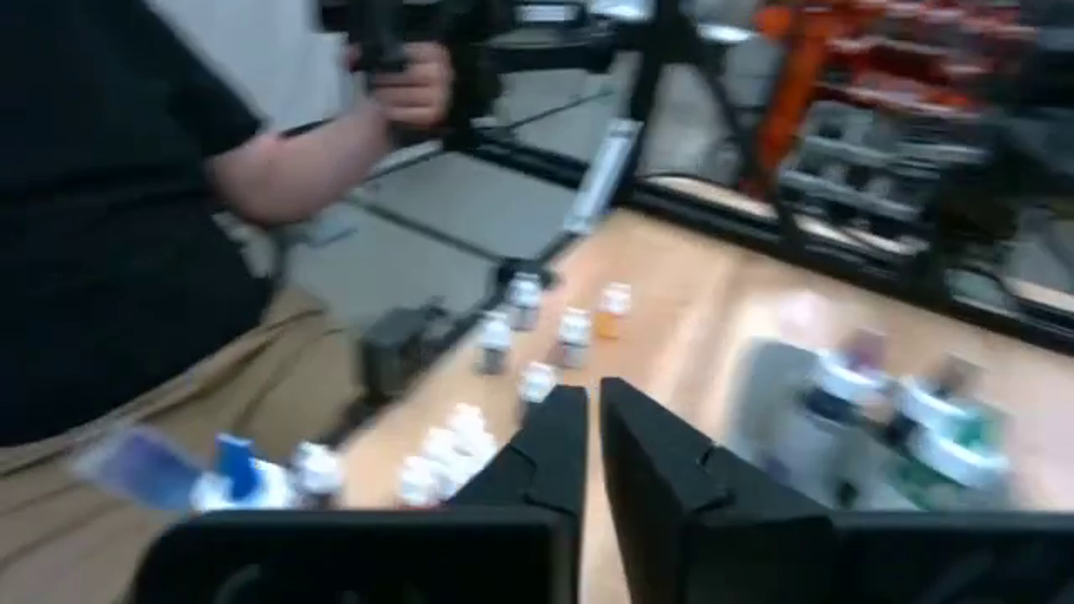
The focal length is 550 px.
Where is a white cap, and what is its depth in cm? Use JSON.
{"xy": [319, 468], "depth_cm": 27.3}
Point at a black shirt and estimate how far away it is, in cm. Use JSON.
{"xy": [131, 292], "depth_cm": 53.5}
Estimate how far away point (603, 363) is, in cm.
43.3
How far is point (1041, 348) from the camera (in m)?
0.552
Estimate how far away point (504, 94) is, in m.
0.753
